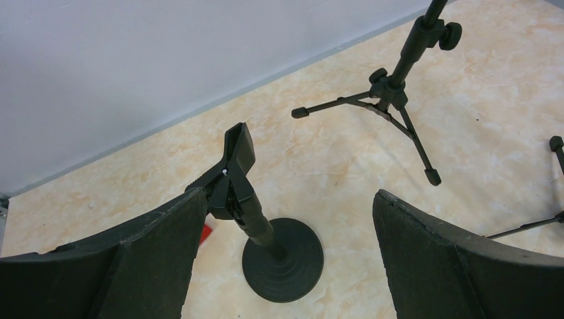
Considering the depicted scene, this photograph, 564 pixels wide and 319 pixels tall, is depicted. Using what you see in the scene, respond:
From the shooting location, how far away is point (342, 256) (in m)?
0.380

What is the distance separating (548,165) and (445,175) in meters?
0.135

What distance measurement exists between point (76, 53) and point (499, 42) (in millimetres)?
727

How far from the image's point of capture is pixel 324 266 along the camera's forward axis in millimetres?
377

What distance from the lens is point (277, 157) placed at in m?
0.482

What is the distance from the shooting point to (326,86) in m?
0.549

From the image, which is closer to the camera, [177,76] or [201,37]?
[201,37]

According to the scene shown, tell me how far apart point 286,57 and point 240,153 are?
43.6 centimetres

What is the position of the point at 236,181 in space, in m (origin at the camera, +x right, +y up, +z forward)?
(-0.035, -0.015, 0.200)

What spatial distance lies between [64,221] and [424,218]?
1.928 feet

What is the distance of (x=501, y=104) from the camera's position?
458 mm

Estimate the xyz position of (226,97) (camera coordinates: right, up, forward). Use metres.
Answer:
(-0.125, 0.130, 0.600)

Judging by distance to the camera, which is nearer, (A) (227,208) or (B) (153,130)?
(A) (227,208)

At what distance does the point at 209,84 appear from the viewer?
575mm

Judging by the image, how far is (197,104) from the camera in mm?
596

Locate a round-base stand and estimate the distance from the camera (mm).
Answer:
[282,264], 369 mm

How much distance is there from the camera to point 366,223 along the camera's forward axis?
39.6cm

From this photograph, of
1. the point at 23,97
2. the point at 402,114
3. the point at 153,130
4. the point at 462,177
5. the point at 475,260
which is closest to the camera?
the point at 475,260
